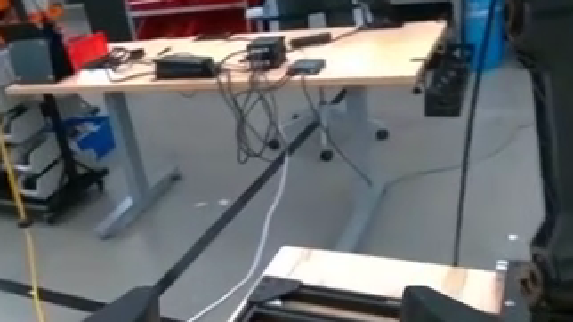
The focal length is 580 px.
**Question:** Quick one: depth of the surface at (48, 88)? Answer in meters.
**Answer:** 2.457 meters

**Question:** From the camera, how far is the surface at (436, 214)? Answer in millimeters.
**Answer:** 2636 millimeters

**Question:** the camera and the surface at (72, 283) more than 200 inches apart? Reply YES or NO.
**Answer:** NO

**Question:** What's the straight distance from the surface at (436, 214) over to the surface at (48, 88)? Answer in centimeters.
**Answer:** 179.9 centimeters

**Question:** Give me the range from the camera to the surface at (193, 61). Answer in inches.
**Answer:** 87.5 inches

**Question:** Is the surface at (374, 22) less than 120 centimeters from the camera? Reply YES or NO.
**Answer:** NO

